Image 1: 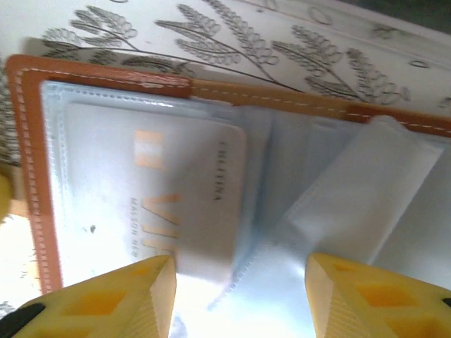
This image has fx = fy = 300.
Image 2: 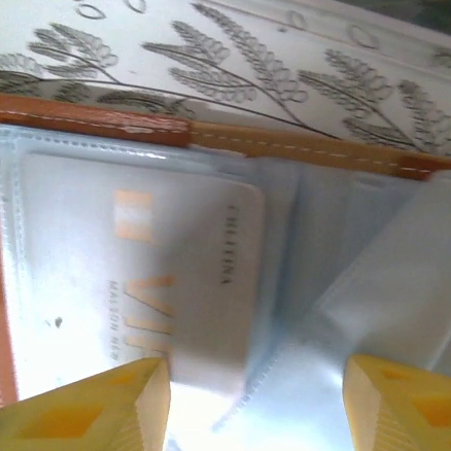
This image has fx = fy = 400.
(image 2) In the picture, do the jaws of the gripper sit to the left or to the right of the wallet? right
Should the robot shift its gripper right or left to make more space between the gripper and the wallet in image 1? right
